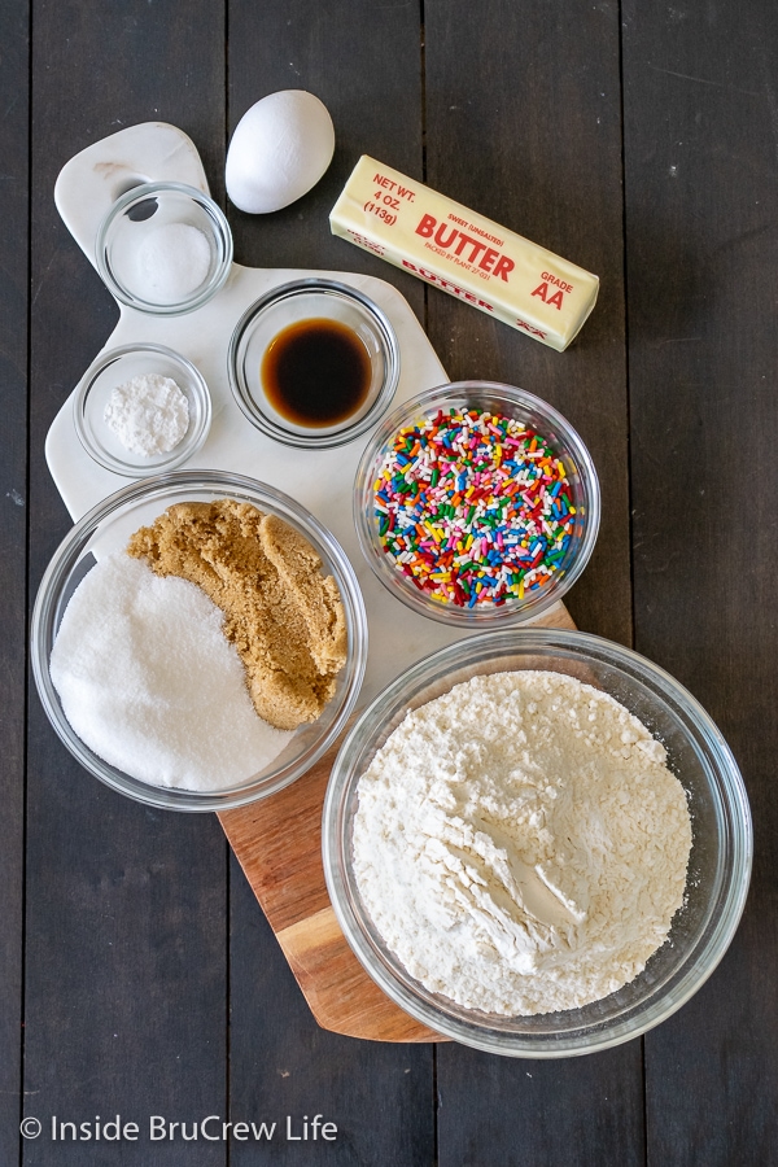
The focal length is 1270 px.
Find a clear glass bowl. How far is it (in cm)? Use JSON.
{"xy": [703, 869], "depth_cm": 52.2}
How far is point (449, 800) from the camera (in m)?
0.474
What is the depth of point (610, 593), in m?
0.575
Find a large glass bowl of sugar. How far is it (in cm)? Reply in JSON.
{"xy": [114, 538], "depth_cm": 55.1}
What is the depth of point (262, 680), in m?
0.521
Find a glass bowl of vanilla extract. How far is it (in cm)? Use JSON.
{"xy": [314, 363], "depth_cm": 57.5}
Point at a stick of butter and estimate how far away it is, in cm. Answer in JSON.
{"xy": [464, 253], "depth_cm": 55.3}
